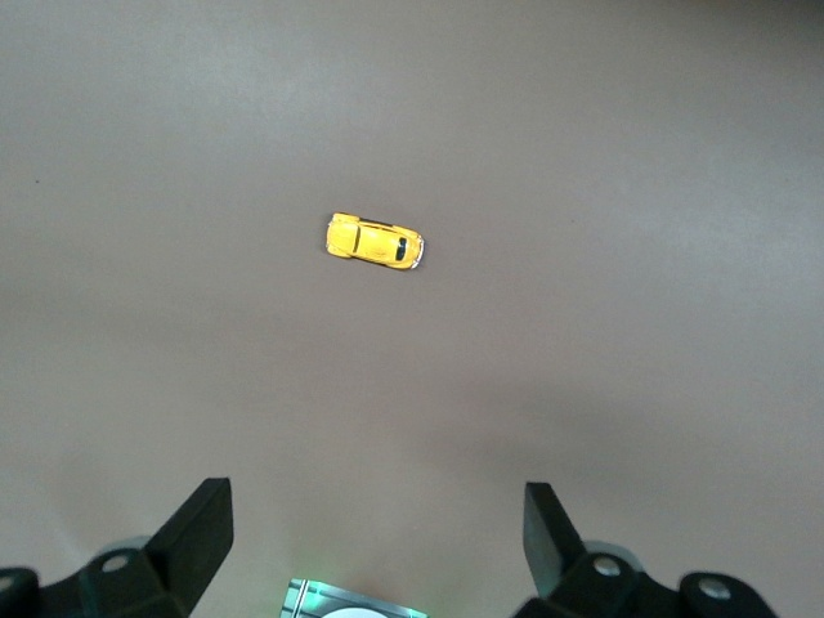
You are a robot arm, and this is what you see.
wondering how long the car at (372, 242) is I make the car at (372, 242) about 4.3 in.
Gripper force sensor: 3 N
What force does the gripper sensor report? 3 N
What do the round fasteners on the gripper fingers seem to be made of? Metal
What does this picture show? A small yellow toy car sits on a plain grey surface, with two black gripper fingers and part of a shiny greenish object at the bottom edge.
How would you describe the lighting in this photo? The lighting is soft and somewhat dim, with faint bright patches reflecting off the surface.
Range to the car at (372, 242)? Looks like 21.4 in.
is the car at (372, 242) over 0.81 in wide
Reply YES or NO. YES
